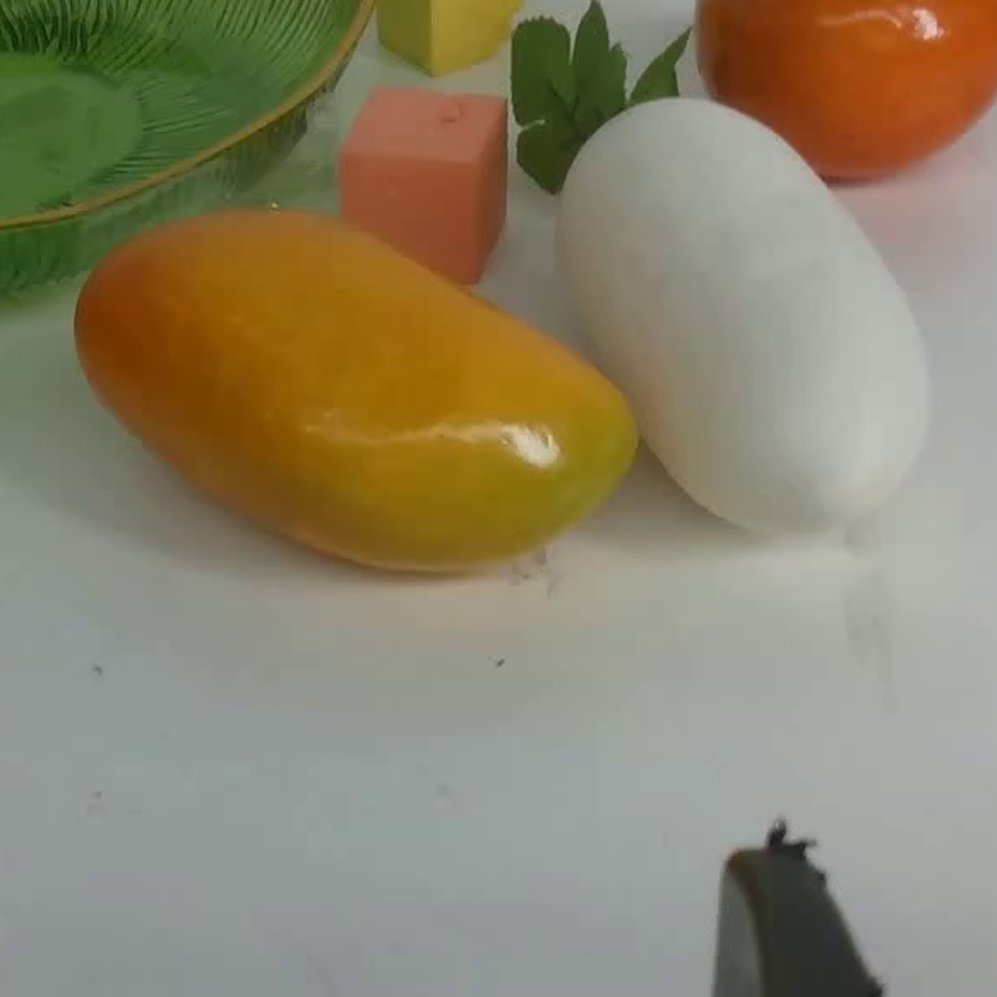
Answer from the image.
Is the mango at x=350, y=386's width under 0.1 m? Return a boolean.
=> True
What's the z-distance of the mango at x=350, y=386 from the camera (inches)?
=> The range from the camera to the mango at x=350, y=386 is 11.3 in.
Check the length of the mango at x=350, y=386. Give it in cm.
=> The physical length of the mango at x=350, y=386 comes to roughly 11.2 cm.
